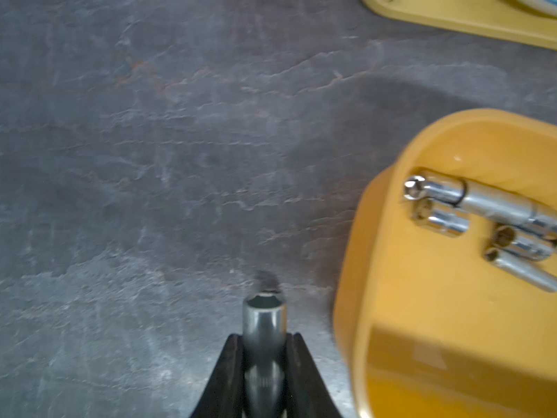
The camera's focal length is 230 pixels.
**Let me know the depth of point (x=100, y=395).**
149 millimetres

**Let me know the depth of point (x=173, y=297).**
159 millimetres

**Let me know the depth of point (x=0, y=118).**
156 millimetres

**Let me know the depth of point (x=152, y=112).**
168 millimetres

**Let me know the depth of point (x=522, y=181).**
168 millimetres

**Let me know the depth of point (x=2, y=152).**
155 millimetres

